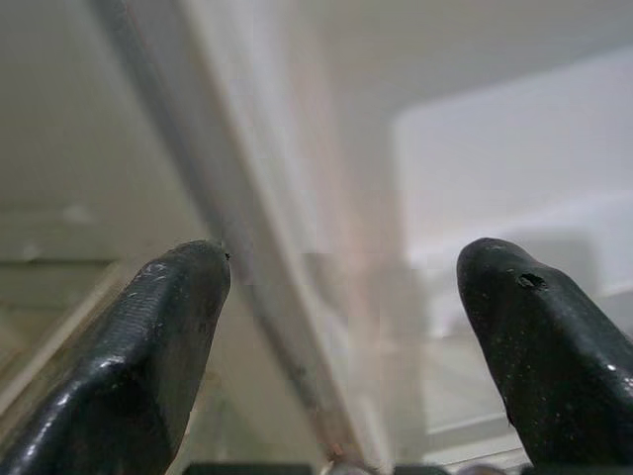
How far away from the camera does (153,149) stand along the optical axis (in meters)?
0.243

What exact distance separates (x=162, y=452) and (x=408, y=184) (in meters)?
0.225

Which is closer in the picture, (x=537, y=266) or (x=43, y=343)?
(x=537, y=266)

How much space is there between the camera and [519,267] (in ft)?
0.256

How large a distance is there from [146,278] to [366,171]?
0.196 meters

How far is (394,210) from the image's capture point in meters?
0.274

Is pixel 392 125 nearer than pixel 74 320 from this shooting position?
Yes

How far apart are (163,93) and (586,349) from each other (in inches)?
8.85

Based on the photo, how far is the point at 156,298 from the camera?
0.221 ft

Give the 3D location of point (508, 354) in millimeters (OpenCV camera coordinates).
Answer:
(38, 23, 80)

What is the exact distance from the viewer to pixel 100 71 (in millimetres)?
213

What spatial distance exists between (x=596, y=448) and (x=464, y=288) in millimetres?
45

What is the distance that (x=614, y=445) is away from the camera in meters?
0.055

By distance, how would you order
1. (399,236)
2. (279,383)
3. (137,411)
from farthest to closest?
(279,383) → (399,236) → (137,411)

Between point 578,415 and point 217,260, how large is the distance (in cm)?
7.5

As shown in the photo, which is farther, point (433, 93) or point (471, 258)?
point (433, 93)

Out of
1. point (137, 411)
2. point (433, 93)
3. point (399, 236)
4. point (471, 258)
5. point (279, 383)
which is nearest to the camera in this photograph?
point (137, 411)

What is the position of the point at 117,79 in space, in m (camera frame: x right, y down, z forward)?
(-0.108, -0.084, 0.215)

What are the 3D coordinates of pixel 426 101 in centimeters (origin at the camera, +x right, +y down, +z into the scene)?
(6.2, -7.8, 23.2)

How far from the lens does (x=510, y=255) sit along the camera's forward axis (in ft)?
0.277

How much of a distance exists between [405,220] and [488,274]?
0.194 metres

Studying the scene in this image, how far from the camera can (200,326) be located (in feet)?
0.271

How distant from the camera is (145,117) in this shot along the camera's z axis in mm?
228
